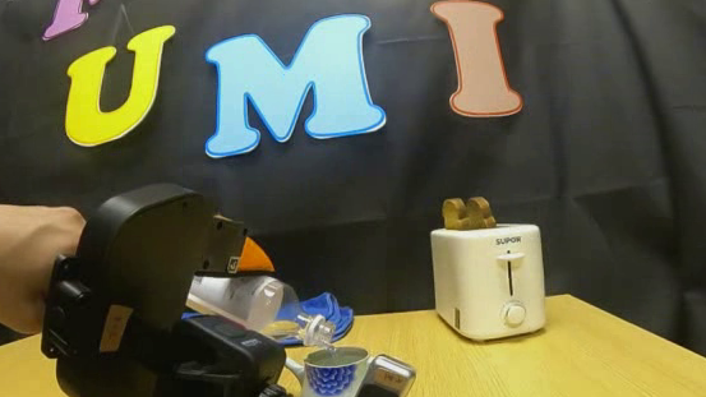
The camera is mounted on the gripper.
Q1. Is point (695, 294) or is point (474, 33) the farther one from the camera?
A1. point (474, 33)

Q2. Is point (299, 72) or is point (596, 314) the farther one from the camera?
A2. point (299, 72)

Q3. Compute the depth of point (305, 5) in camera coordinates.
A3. 82.4 cm

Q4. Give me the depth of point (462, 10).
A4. 79.8 cm

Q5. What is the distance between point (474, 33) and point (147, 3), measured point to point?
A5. 81.7 cm

